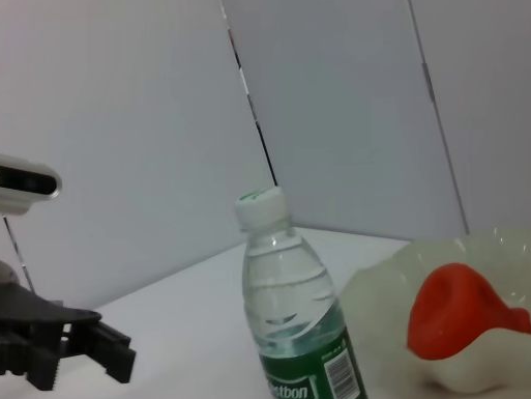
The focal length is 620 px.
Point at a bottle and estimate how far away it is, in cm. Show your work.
Pixel: (300, 329)
Opposite edges: (249, 329), (338, 302)
Span in the image = √((338 - 249)² + (329 - 302)²) = 93 px
Physical span ≈ 5.9 cm
Distance from the camera = focal length · physical span / span in the image = 620 · 5.9 / 93 = 39.3 cm
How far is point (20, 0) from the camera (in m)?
0.849
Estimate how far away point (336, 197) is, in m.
0.890
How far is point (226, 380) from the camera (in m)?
0.559
